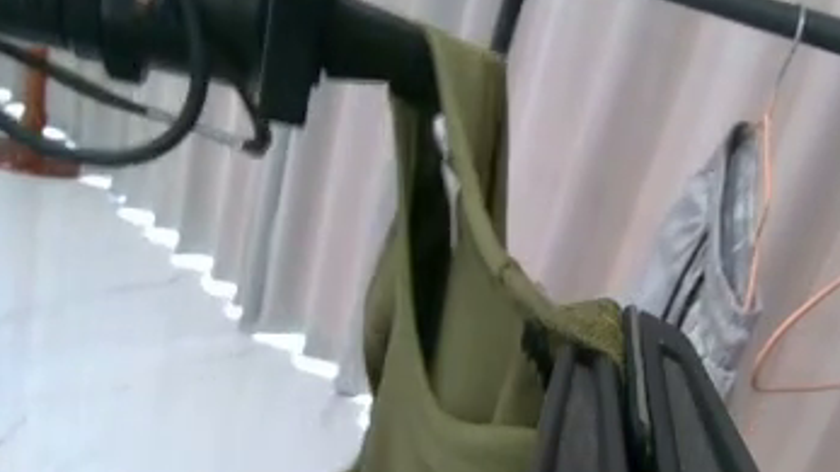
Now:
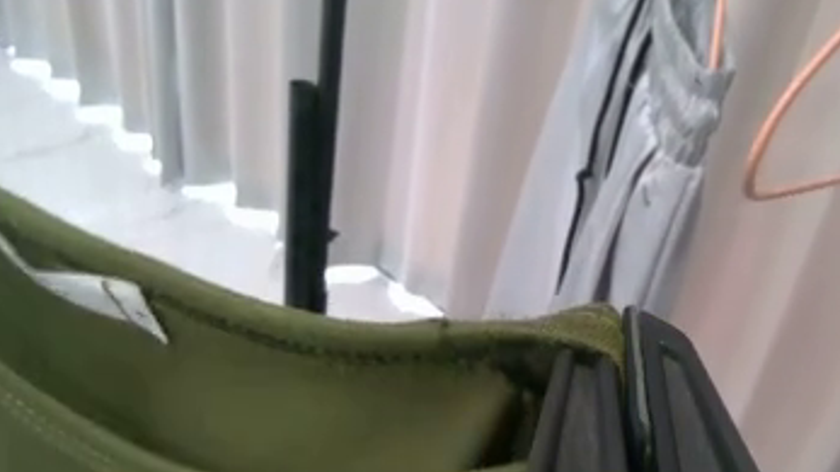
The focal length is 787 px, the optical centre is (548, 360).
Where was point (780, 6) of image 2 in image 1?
[800, 248]
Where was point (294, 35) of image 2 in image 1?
[381, 221]
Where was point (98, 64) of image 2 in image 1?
[201, 219]
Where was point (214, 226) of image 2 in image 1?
[278, 369]
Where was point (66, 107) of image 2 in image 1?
[162, 252]
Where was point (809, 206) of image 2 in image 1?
[817, 411]
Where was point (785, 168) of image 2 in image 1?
[794, 376]
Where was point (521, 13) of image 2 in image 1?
[581, 226]
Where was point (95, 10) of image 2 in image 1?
[209, 177]
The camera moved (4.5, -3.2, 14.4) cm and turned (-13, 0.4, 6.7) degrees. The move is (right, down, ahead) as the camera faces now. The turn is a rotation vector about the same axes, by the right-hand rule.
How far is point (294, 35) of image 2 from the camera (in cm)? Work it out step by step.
Same point in image 1: (381, 221)
Lens distortion: small
Corrected for the turn = (381, 221) rotated by (13, -0.4, -6.7) degrees = (337, 49)
Shift in x = 337 - 294 = 43 px
Pixels from centre = 337 - 548 = -211 px
Depth = (focal length * move right - pixels from centre * move ahead) / shift = (787 * 4.5 - (-211) * 14.4) / 43 = (3541.5 - (-3038.4)) / 43 = 6579.9 / 43 = 153.0 cm
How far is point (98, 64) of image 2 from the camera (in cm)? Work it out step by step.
Same point in image 1: (201, 219)
Lens distortion: small
Corrected for the turn = (201, 219) rotated by (13, -0.4, -6.7) degrees = (146, 69)
Shift in x = 146 - 98 = 48 px
Pixels from centre = 146 - 548 = -402 px
Depth = (focal length * move right - pixels from centre * move ahead) / shift = (787 * 4.5 - (-402) * 14.4) / 48 = (3541.5 - (-5788.8)) / 48 = 9330.3 / 48 = 194.4 cm
